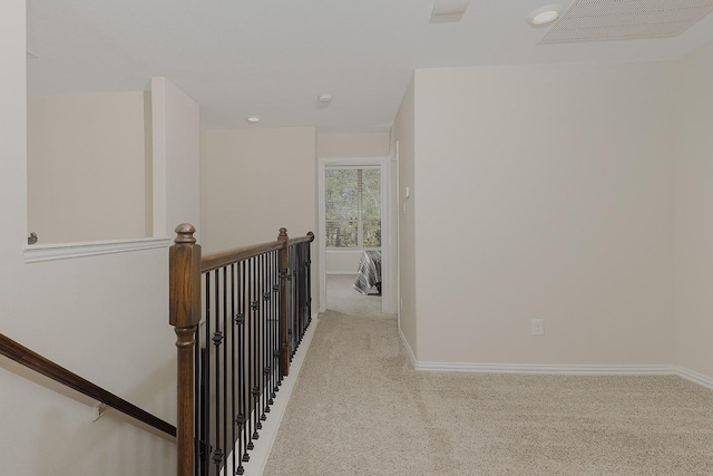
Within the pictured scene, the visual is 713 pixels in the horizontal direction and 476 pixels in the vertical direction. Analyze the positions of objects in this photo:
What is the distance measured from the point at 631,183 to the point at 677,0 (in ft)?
3.68

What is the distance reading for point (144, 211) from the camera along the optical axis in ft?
10.8

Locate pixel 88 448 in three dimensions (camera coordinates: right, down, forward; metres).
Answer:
(-1.51, 1.19, 2.08)

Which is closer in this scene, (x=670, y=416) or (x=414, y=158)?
(x=670, y=416)

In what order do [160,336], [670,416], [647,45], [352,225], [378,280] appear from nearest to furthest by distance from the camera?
[670,416] → [647,45] → [160,336] → [378,280] → [352,225]

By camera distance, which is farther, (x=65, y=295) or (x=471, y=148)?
(x=471, y=148)

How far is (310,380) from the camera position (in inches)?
98.8

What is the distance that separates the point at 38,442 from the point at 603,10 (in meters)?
3.64

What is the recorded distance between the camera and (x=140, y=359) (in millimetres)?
2607

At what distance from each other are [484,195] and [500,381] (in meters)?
1.31

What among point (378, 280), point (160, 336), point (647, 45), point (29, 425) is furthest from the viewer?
point (378, 280)

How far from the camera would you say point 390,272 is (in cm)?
456

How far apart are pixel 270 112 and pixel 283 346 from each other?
2.43m

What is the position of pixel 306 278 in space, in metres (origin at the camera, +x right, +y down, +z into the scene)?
(-0.51, 0.42, 3.81)

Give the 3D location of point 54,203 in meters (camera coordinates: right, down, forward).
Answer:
(-2.75, -0.31, 3.34)

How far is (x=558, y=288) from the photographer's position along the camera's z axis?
8.75ft

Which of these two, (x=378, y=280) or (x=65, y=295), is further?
(x=378, y=280)

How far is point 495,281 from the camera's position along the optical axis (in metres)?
2.71

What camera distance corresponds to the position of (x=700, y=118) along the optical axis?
242 centimetres

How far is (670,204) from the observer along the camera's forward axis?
8.54 feet

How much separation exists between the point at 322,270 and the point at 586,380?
2.98 metres

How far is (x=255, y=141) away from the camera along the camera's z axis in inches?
174

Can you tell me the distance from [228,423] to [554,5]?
165 inches
